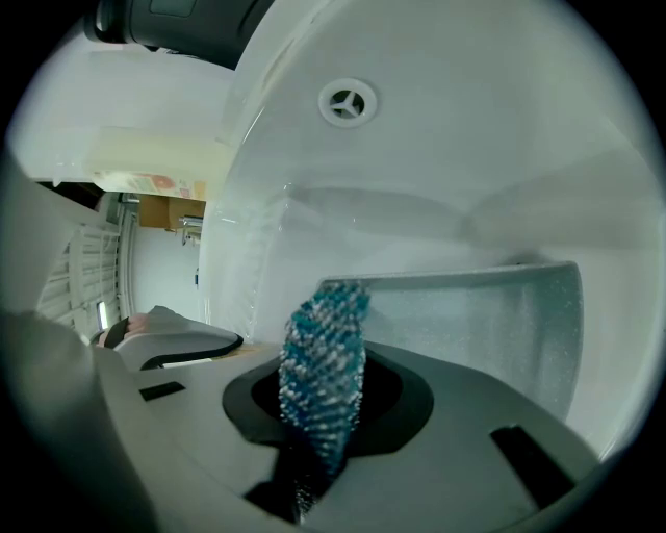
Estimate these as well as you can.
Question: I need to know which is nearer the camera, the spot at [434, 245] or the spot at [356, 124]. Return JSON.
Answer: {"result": "spot at [356, 124]"}

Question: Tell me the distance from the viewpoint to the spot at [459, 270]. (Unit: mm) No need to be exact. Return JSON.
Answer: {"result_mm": 110}

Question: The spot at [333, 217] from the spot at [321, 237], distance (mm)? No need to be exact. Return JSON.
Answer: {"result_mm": 25}

